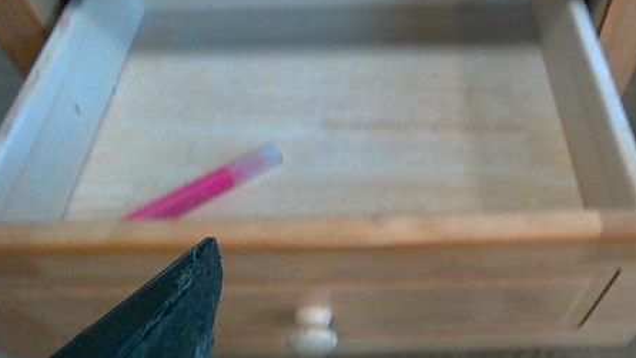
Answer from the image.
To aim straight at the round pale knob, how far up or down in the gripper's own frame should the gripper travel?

15.3cm down

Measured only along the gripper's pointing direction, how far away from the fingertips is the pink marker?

~23.7cm

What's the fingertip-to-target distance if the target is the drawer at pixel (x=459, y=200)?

~27.0cm

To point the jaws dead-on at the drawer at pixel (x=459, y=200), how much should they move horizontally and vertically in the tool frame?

3.3cm right, 15.6cm down

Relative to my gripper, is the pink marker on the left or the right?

left

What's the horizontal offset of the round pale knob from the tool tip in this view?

4.7cm left

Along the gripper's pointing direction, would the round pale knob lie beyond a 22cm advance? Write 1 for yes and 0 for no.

0

